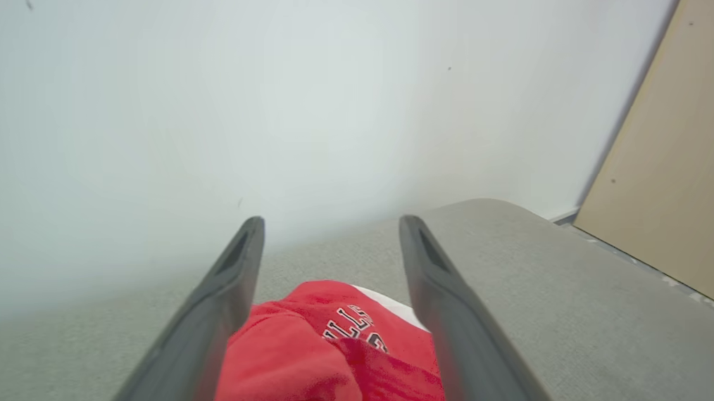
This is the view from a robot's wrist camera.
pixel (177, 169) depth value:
16.4 inches
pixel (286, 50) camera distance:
17.6 inches
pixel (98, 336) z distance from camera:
10.9 inches
